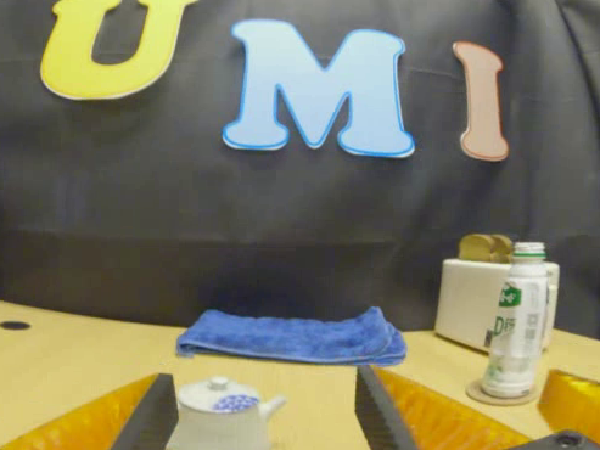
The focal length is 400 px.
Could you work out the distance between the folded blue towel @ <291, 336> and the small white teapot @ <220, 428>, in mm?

378

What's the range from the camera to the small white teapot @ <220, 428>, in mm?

247

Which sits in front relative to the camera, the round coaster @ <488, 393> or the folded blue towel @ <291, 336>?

round coaster

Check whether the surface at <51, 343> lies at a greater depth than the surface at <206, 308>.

no

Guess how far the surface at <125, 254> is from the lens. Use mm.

688

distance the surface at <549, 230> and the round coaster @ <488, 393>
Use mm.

569

